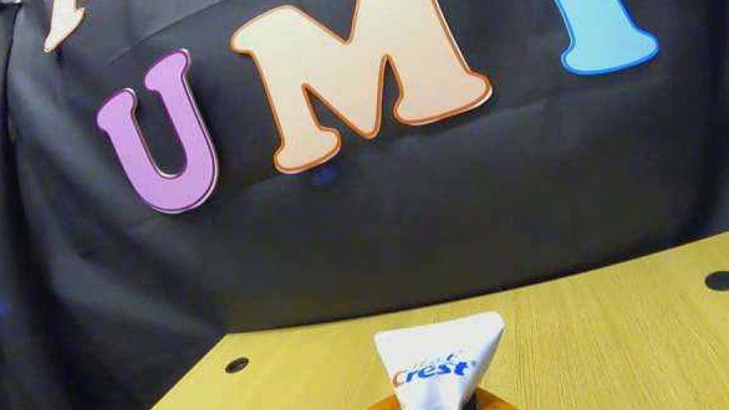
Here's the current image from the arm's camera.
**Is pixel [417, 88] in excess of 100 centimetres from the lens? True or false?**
false

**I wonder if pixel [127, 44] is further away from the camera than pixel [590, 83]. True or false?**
true

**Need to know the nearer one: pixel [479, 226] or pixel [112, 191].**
pixel [479, 226]

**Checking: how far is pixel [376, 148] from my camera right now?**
64.5 centimetres

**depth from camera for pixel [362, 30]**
60.5 centimetres

